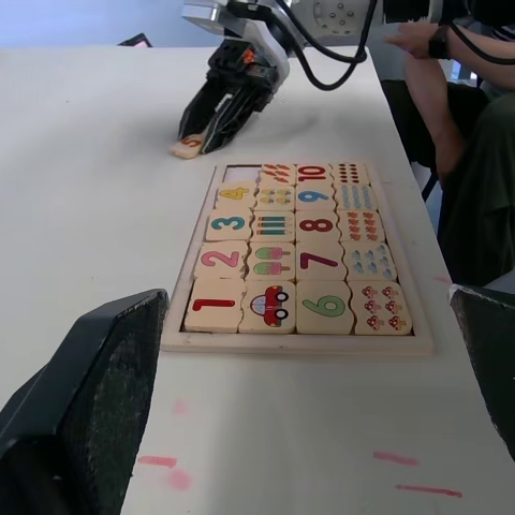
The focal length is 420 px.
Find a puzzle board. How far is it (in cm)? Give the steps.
Location: (295, 267)
Endpoints: (186, 258), (405, 258)
Size in pixels = 405 - 186 = 219 px
True size ≈ 13.4 cm
Distance from the camera = focal length × true size / size in pixels = 420 × 13.4 / 219 = 25.7 cm
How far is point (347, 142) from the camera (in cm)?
39.8
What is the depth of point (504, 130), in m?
0.813
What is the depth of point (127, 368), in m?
0.075
